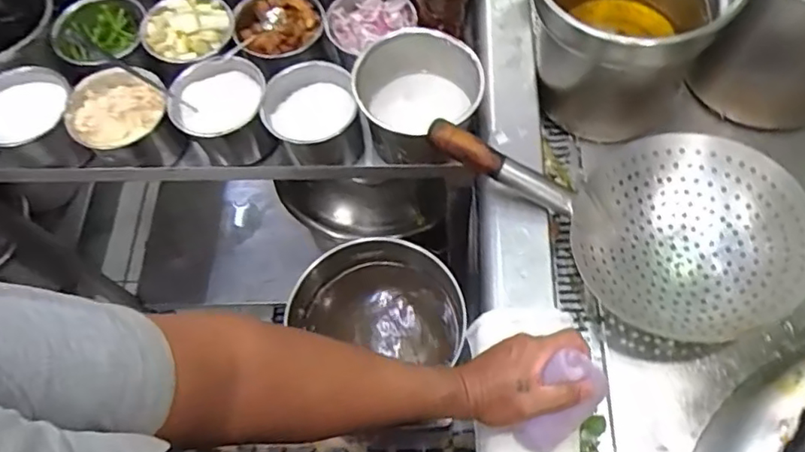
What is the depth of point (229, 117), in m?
0.723
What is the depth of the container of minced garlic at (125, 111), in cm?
76.4
